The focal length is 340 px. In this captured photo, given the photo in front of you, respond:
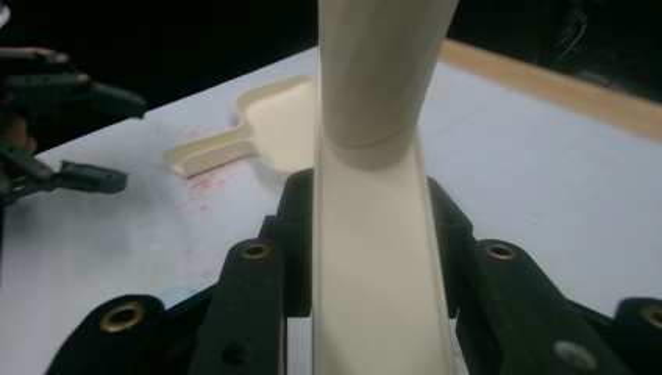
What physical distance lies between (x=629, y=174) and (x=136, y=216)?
0.41 metres

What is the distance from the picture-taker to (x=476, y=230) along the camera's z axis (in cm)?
24.2

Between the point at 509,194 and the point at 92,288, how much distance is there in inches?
12.55

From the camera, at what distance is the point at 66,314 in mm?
230

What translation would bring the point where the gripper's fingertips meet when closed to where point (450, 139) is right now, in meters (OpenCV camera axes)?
(0.104, -0.051, 0.205)

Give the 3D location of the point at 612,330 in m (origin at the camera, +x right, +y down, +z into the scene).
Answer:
(0.051, 0.026, 0.060)

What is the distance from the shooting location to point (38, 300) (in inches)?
9.51

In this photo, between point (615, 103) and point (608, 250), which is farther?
point (615, 103)

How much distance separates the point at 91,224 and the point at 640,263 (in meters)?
0.41

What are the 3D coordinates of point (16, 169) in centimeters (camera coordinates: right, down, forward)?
(-20.1, -1.1, 21.6)

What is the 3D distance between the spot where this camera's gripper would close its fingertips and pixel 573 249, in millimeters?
191

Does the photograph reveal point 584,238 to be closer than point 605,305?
No

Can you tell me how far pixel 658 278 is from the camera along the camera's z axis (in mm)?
202

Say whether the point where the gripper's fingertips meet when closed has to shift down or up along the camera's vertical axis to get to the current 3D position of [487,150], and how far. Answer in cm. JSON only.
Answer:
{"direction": "up", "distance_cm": 3.9}

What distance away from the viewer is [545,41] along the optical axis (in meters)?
1.40

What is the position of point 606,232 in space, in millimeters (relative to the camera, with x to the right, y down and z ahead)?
(188, 30, 229)

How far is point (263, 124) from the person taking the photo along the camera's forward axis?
0.37 meters

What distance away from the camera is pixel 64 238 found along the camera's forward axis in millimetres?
283

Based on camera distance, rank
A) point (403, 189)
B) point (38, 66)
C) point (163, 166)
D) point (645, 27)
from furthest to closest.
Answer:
point (645, 27) > point (163, 166) > point (38, 66) > point (403, 189)

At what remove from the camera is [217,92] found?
44.2 centimetres

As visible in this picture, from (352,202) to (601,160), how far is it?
292 mm

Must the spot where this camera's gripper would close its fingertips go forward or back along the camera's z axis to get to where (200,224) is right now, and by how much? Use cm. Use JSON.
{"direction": "forward", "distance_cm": 16.4}

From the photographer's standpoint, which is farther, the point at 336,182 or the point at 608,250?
the point at 608,250

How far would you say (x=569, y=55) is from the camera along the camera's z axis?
153.3cm

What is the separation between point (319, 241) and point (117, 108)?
0.28m

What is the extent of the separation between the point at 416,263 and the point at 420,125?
28.4 cm

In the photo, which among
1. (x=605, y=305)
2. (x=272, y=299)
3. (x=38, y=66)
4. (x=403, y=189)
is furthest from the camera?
(x=38, y=66)
